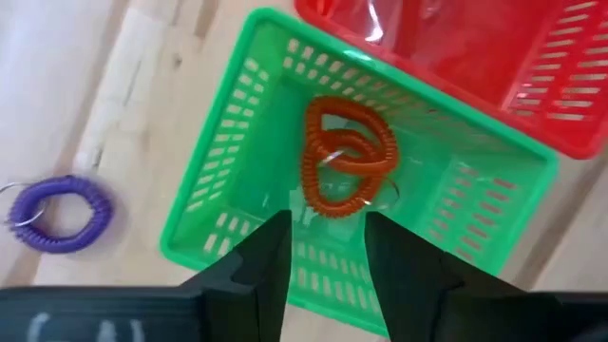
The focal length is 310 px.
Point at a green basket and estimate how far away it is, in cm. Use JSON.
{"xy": [473, 175], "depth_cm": 17.6}
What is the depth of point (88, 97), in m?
0.17
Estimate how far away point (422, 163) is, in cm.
18.8
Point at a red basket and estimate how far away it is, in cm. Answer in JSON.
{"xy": [511, 53], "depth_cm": 18.1}
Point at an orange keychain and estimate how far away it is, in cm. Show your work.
Pixel: (376, 161)
Edges: (344, 215), (355, 103)
Size in pixels = √((355 − 344)² + (215 − 103)²) = 113 px
Physical size ≈ 6.5 cm
Distance = focal length × physical size ÷ size in pixels = 310 × 6.5 ÷ 113 = 17.8 cm
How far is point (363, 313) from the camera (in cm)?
14.0
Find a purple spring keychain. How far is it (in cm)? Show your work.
Pixel: (26, 212)
Edges: (53, 178), (64, 252)
Size in pixels = √((64 − 53)² + (252 − 178)²) = 75 px
Physical size ≈ 4.4 cm
Distance = focal length × physical size ÷ size in pixels = 310 × 4.4 ÷ 75 = 18.2 cm
